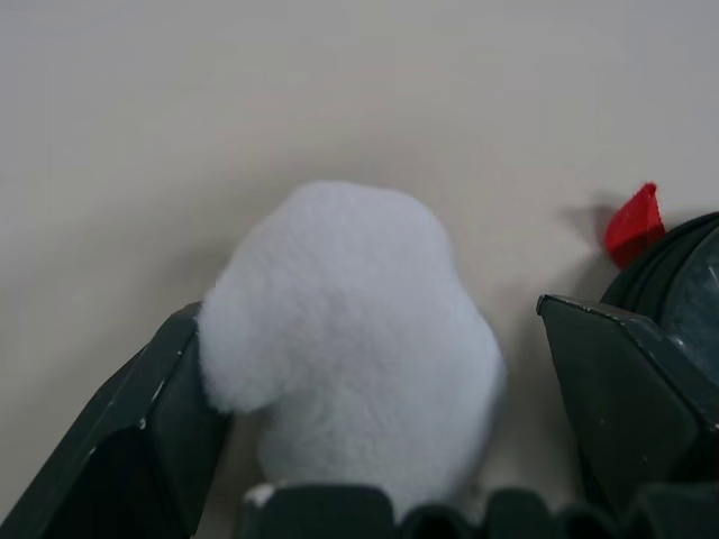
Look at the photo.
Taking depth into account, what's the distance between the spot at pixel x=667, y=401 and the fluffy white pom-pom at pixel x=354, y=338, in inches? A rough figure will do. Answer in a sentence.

Going straight from the spot at pixel x=667, y=401 to the fluffy white pom-pom at pixel x=354, y=338 covers 2 in.

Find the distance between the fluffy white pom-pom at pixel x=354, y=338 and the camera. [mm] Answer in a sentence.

Seen from the camera, the fluffy white pom-pom at pixel x=354, y=338 lies at a depth of 69 mm.

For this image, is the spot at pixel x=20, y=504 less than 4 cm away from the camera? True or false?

false

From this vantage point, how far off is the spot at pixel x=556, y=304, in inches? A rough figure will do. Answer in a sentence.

In this image, the depth of the spot at pixel x=556, y=304 is roughly 4 in.

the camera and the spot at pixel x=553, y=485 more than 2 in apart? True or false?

true

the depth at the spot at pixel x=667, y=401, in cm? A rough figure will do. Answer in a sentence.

The range from the camera to the spot at pixel x=667, y=401 is 6 cm.

